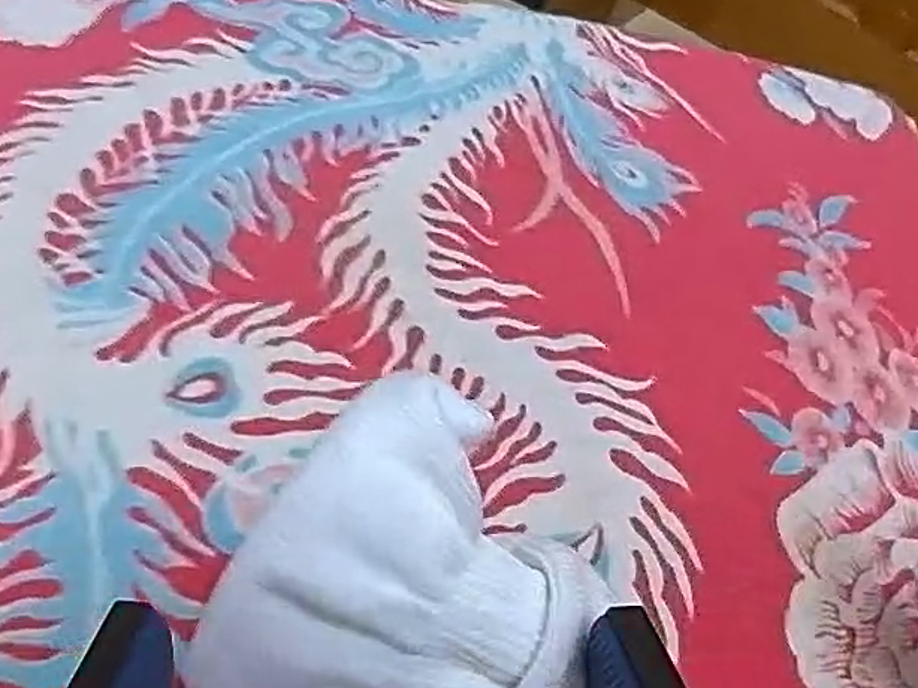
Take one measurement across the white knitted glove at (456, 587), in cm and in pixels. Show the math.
Actual span ~ 5.7 cm
Edge pixels: (215, 590), (604, 586)
Span in pixels = sqrt((604 - 215)**2 + (590 - 586)**2) = 389 px
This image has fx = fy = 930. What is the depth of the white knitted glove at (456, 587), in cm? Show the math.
Depth = focal length * actual span / span in pixels = 930 * 5.7 / 389 = 13.6 cm
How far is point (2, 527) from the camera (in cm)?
15.8
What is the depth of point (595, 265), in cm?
23.3
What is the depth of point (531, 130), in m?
0.262
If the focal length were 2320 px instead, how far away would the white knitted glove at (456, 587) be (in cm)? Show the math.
Depth = focal length * actual span / span in pixels = 2320 * 5.7 / 389 = 34.0 cm
